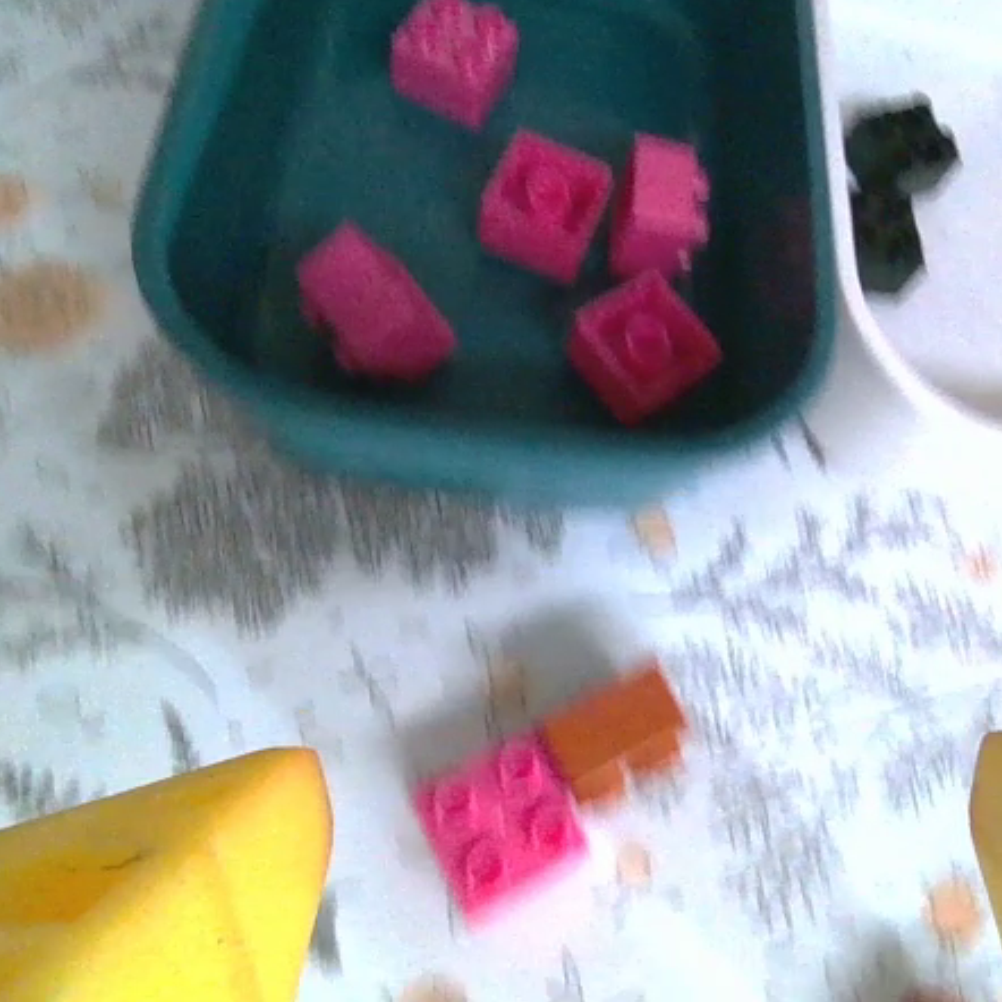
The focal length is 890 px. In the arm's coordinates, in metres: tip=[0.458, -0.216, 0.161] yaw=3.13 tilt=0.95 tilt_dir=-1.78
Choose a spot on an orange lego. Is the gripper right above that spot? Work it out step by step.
Orange lego: at (622, 731)
Going straight down, the gripper lands at: (507, 852)
Gap right in the image ≈ 0.024 m
Gap up in the image ≈ 0.026 m
Image right, in the arm's axes = (cos(yaw), sin(yaw)) = (cos(3.13), sin(3.13)) = (-1.000, 0.012)
Image up, in the arm's axes = (-sin(yaw), cos(yaw)) = (-0.012, -1.000)
Move = gap right × image right + gap up × image up = 0.024 × (-1.000, 0.012) + 0.026 × (-0.012, -1.000) = (-0.024, -0.026) m
Goal = tip + move = (0.458, -0.216) + (-0.024, -0.026) = (0.434, -0.242) m
Distance to move = √((-0.024)² + (-0.026)²) = 0.035 m
Lined up (within 0.02 m)? 0.035 ≥ 0.02, so no
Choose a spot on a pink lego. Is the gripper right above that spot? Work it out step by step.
Pink lego: at (452, 53)
Going straight down, the gripper lands at: (507, 852)
Gap right in the image ≈ -0.034 m
Gap up in the image ≈ 0.237 m
Image right, in the arm's axes = (cos(yaw), sin(yaw)) = (cos(3.13), sin(3.13)) = (-1.000, 0.012)
Image up, in the arm's axes = (-sin(yaw), cos(yaw)) = (-0.012, -1.000)
Move = gap right × image right + gap up × image up = -0.034 × (-1.000, 0.012) + 0.237 × (-0.012, -1.000) = (0.031, -0.237) m
Goal = tip + move = (0.458, -0.216) + (0.031, -0.237) = (0.489, -0.453) m
Distance to move = √(0.031² + (-0.237)²) = 0.239 m
Lined up (within 0.02 m)? 0.239 ≥ 0.02, so no
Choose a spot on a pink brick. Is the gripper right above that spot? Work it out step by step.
Pink brick: at (638, 347)
Going straight down, the gripper lands at: (507, 852)
Gap right in the image ≈ 0.030 m
Gap up in the image ≈ 0.137 m
Image right, in the arm's axes = (cos(yaw), sin(yaw)) = (cos(3.13), sin(3.13)) = (-1.000, 0.012)
Image up, in the arm's axes = (-sin(yaw), cos(yaw)) = (-0.012, -1.000)
Move = gap right × image right + gap up × image up = 0.030 × (-1.000, 0.012) + 0.137 × (-0.012, -1.000) = (-0.032, -0.137) m
Goal = tip + move = (0.458, -0.216) + (-0.032, -0.137) = (0.426, -0.353) m
Distance to move = √((-0.032)² + (-0.137)²) = 0.141 m
Lined up (within 0.02 m)? 0.141 ≥ 0.02, so no
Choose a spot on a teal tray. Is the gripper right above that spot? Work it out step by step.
Teal tray: at (663, 23)
Going straight down, the gripper lands at: (507, 852)
Gap right in the image ≈ 0.043 m
Gap up in the image ≈ 0.292 m
Image right, in the arm's axes = (cos(yaw), sin(yaw)) = (cos(3.13), sin(3.13)) = (-1.000, 0.012)
Image up, in the arm's axes = (-sin(yaw), cos(yaw)) = (-0.012, -1.000)
Move = gap right × image right + gap up × image up = 0.043 × (-1.000, 0.012) + 0.292 × (-0.012, -1.000) = (-0.047, -0.291) m
Goal = tip + move = (0.458, -0.216) + (-0.047, -0.291) = (0.411, -0.507) m
Distance to move = √((-0.047)² + (-0.291)²) = 0.295 m
Lined up (within 0.02 m)? 0.295 ≥ 0.02, so no
